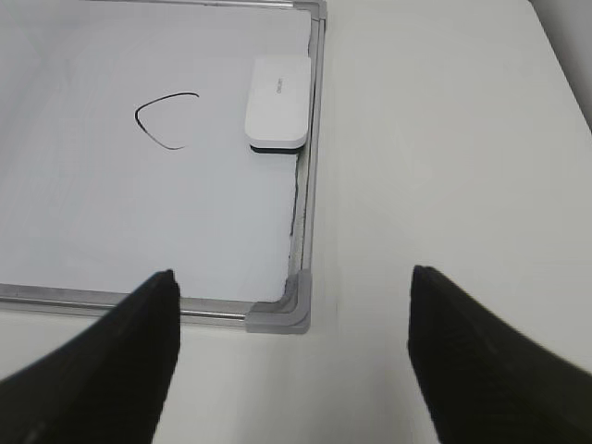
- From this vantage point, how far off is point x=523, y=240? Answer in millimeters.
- It's 396 millimeters away.
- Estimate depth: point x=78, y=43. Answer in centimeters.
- Depth: 55.6 centimeters.
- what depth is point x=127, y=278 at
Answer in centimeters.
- It's 37.0 centimeters away.
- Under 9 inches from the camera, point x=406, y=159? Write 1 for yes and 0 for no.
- 0
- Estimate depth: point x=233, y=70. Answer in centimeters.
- It's 52.8 centimeters away.
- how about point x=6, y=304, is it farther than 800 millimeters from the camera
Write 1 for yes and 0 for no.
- 0
